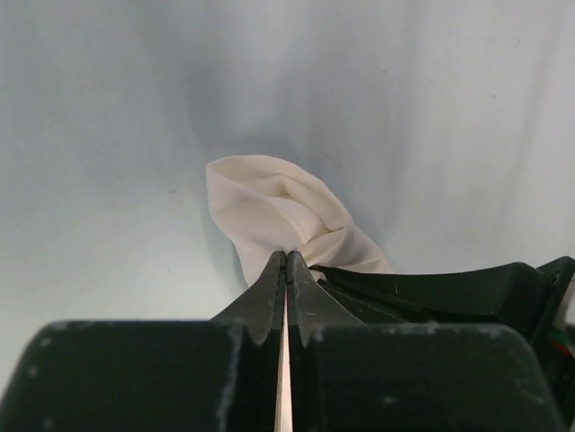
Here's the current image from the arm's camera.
1. Can you estimate how far the spot at <110, 378> is from the spot at <268, 292> in millimetres? Tell me briefly.
Measured point to point, the spot at <268, 292> and the spot at <110, 378> are 70 millimetres apart.
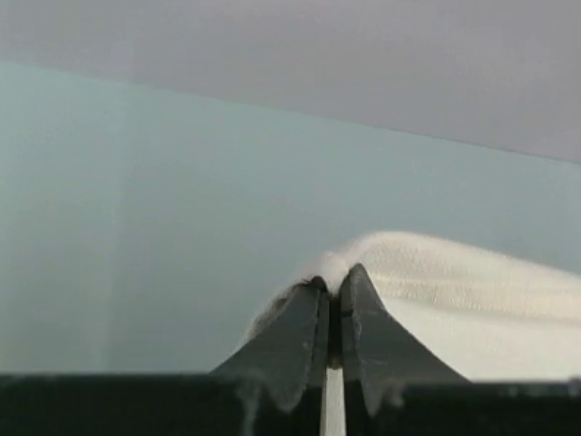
2. Can you estimate how far the spot at <111, 240> is from the spot at <559, 73> in millimetres? Tell me briefly.
Measured point to point, the spot at <559, 73> and the spot at <111, 240> are 464 millimetres apart.
